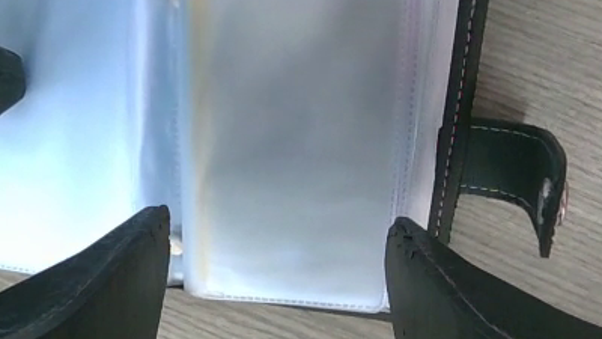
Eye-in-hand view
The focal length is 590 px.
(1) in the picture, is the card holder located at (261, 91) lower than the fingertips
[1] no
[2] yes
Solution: 1
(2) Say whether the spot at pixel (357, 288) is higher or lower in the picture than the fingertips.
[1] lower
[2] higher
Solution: 1
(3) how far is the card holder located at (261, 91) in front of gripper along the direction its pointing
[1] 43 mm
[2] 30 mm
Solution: 2
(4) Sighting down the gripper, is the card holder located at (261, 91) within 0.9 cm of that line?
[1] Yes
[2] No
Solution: 2
